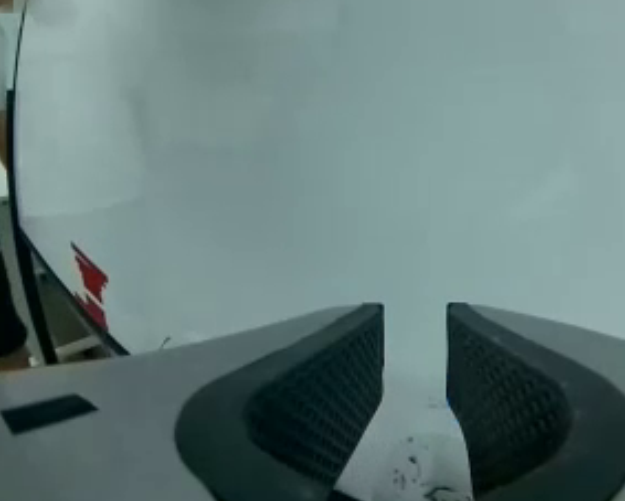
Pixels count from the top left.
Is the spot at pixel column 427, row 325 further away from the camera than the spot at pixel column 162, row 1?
no
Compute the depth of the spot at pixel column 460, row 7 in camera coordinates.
about 11.0 cm
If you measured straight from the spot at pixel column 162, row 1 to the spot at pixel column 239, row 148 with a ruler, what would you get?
about 16.5 cm
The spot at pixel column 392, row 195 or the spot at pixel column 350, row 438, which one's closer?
the spot at pixel column 350, row 438
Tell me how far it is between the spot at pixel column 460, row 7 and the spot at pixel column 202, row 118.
about 18.7 cm
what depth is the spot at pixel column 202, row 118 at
about 23.0 cm
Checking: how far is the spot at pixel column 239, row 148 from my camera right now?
about 21.4 cm
